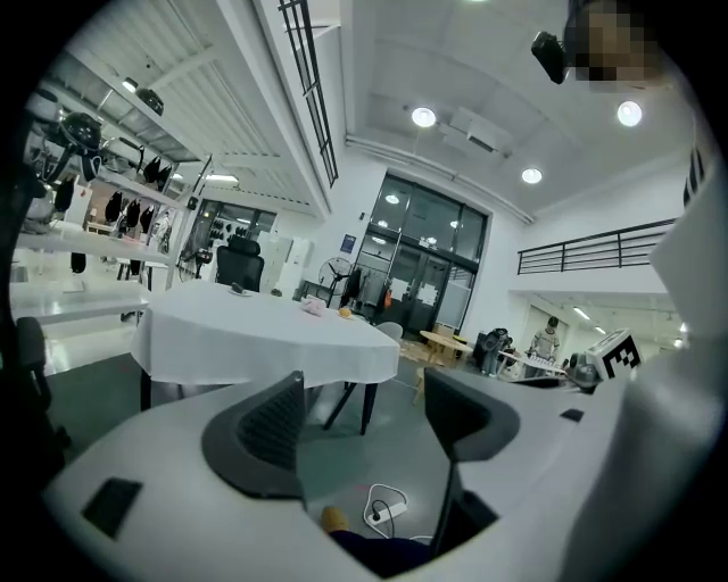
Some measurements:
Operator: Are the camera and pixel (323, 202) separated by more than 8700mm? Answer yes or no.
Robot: no
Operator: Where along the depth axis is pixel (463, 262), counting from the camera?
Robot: I'd say 451.0cm.
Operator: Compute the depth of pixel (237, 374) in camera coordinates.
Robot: Close to 45.4cm.
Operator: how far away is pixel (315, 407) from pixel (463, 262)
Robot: Estimated: 497.9cm.
